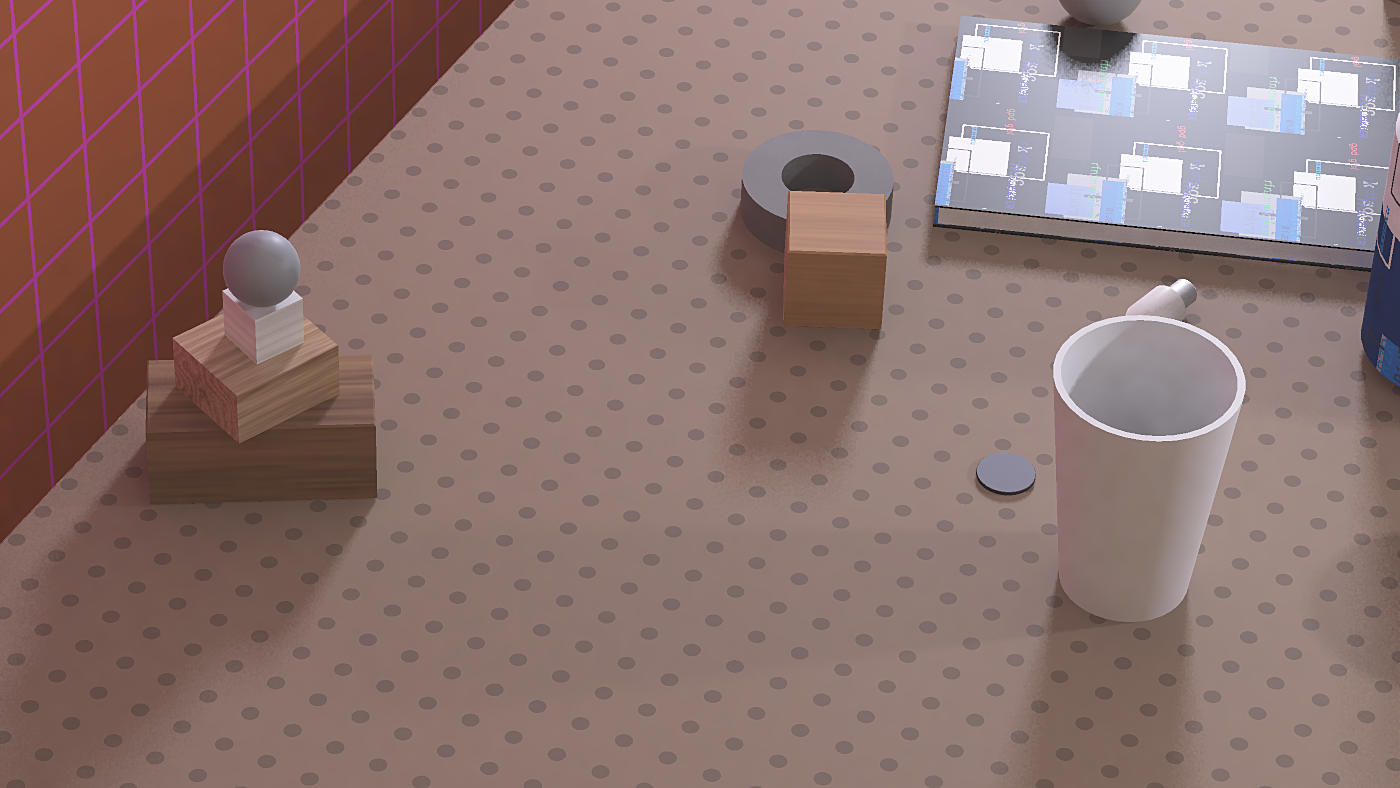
(1) How much distance separates the camera from the point at 1213,176?
Solution: Maybe 1.98 m.
(2) Tell me the distance from the camera to the ball at 261,268.
Solution: About 1.75 m from the camera.
(3) Camera distance of the cup at 1138,459?
Solution: That's 1.71 m.
(4) Range to the block at 252,385?
Solution: 1.77 m, roughly.
(5) the depth at the point at 978,155?
Solution: Close to 1.98 m.
(6) I'd like the distance from the camera to the point at 769,443.
Solution: 1.85 m from the camera.
